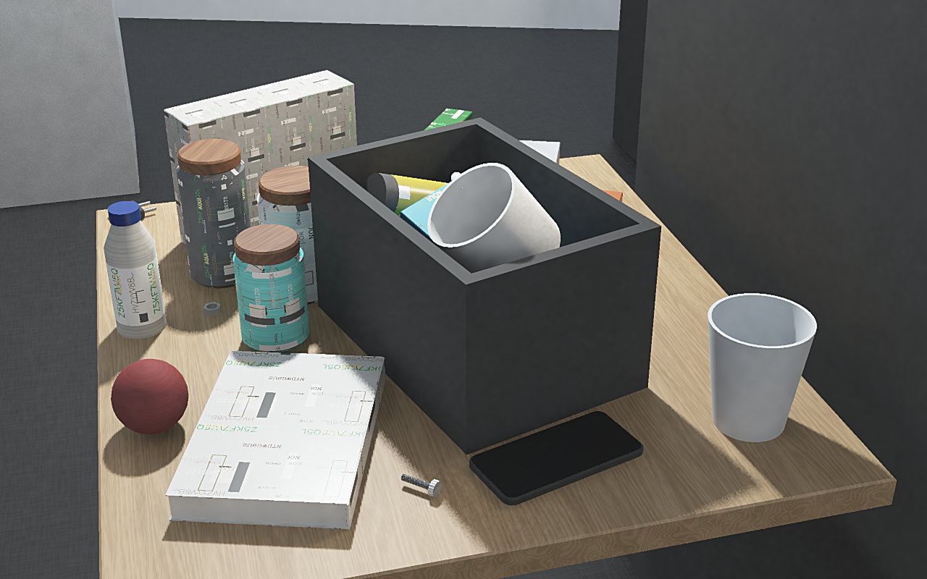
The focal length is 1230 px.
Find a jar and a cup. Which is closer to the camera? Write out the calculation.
Jar: pixel (271, 288), depth ~ 116.8 cm
Cup: pixel (754, 370), depth ~ 103.3 cm
Compare the depths: 103.3 < 116.8
Answer: cup
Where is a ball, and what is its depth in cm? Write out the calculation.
Pixel: (149, 396)
Edges: (111, 396), (187, 396)
Size in pixels = 187 - 111 = 76 px
True size ~ 6.5 cm
Distance = focal length * true size / size in pixels = 1230 * 6.5 / 76 = 105.2 cm
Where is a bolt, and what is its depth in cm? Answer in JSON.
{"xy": [430, 487], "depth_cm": 100.9}
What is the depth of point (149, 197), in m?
3.084
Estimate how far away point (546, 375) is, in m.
1.076
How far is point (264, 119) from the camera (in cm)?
135.5
